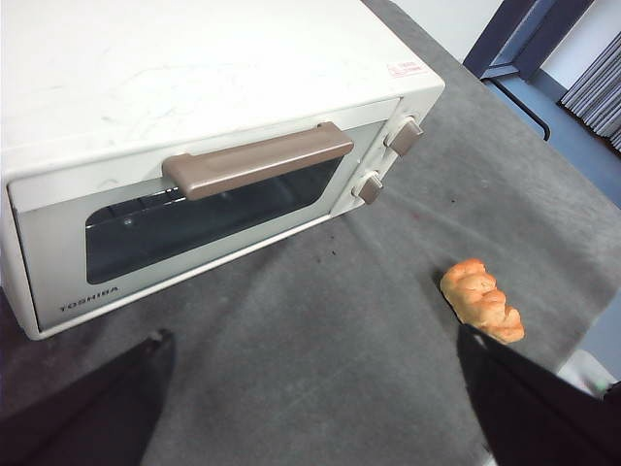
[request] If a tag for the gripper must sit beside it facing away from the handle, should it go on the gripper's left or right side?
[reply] right
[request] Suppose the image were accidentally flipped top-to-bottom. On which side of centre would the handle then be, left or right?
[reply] left
